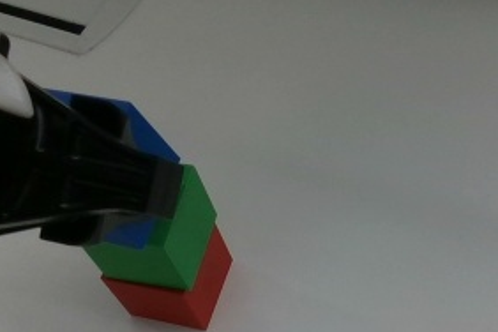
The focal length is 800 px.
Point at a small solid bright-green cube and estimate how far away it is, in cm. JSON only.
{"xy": [163, 265], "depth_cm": 41.5}
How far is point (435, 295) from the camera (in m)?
0.469
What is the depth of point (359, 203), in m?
0.505
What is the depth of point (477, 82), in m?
0.543
